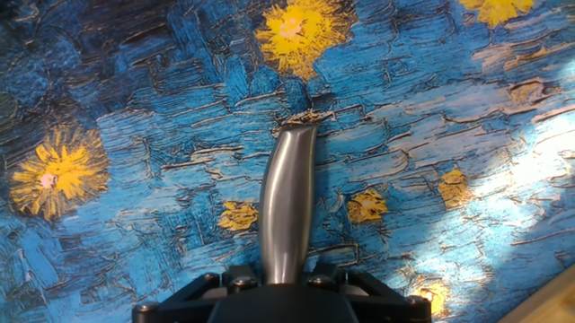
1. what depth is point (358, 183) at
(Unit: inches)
Seen from the camera, point (358, 183) lies at a depth of 9.9 inches.
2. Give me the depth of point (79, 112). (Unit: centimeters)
The depth of point (79, 112) is 24.9 centimeters.
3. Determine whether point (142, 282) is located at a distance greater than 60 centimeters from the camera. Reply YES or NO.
NO.
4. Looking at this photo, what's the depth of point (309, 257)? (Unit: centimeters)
The range from the camera to point (309, 257) is 25.6 centimeters.
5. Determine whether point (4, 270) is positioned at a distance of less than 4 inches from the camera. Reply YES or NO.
NO.
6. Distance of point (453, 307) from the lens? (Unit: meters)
The estimated depth of point (453, 307) from the camera is 0.259 meters.
